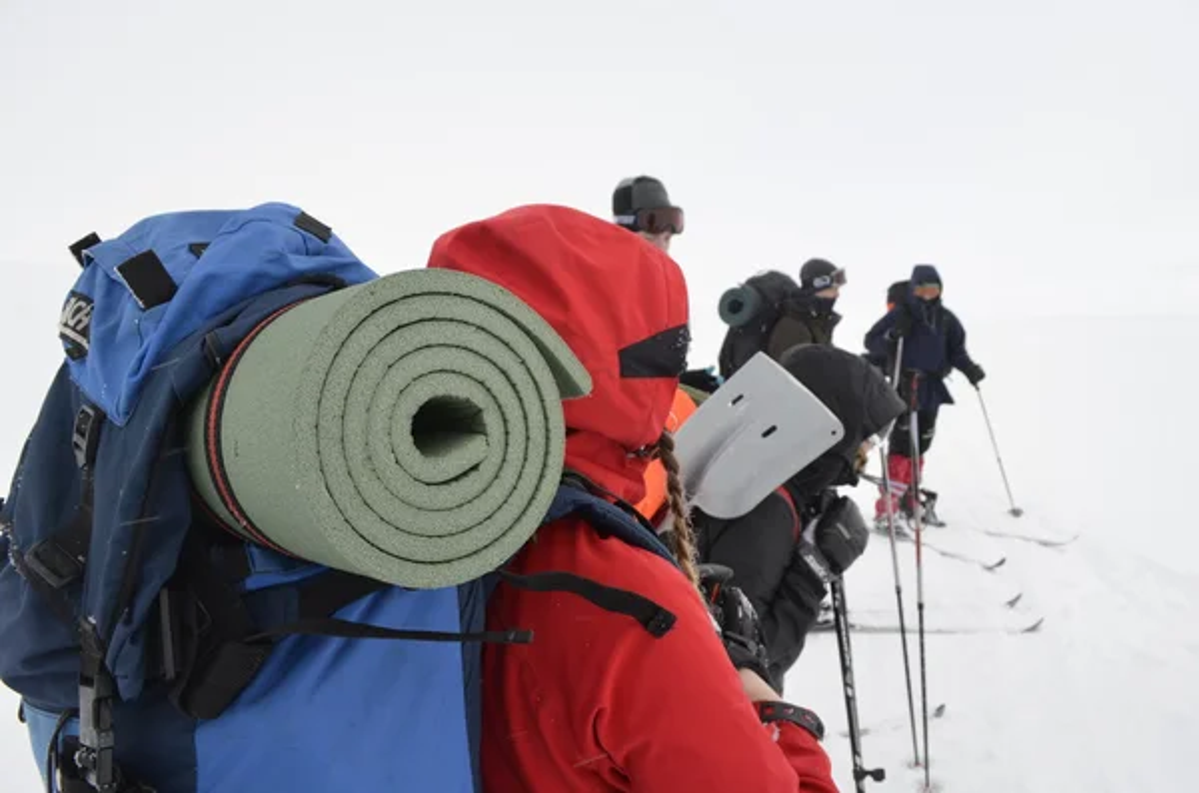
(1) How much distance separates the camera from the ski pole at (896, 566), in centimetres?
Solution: Close to 361.5 centimetres.
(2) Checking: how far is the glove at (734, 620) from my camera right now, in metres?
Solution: It's roughly 1.830 metres from the lens.
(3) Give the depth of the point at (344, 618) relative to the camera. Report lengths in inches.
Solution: The depth is 51.8 inches.
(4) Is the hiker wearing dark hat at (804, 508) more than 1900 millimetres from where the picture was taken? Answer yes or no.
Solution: yes
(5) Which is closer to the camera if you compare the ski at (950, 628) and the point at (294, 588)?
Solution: Closer: the point at (294, 588)
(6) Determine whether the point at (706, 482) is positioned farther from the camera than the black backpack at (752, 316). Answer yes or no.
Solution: no
